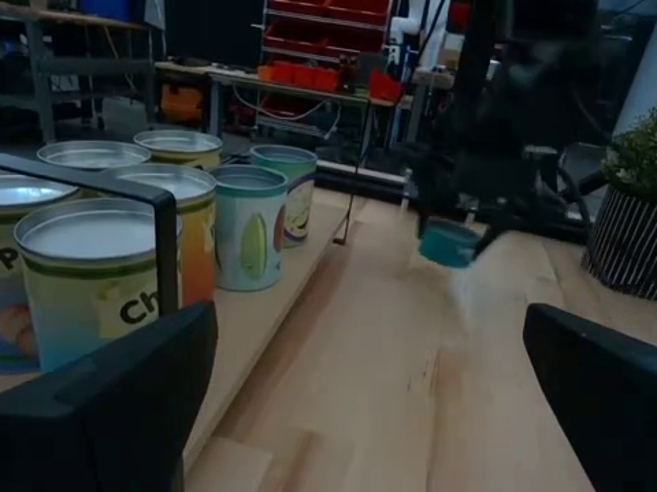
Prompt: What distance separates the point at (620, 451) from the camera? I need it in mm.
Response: about 76 mm

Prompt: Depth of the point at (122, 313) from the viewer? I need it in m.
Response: about 0.183 m

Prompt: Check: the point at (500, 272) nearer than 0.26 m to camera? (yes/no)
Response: no

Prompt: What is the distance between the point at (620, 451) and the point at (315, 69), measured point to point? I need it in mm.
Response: about 2901 mm

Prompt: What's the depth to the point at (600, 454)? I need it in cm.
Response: about 8.1 cm

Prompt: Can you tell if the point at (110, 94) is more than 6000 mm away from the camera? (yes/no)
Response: no

